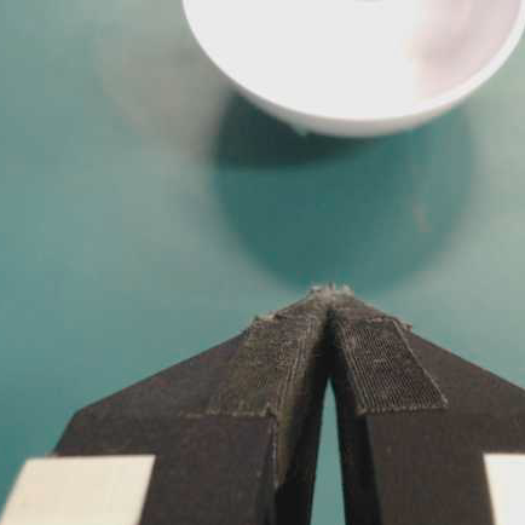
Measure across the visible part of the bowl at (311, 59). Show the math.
Real span ≈ 8.9 cm
Edges: (218, 68), (498, 68)
Span in the image = 498 − 218 = 280 px
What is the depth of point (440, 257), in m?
0.277
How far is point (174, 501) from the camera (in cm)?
7.0
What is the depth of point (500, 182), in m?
0.295
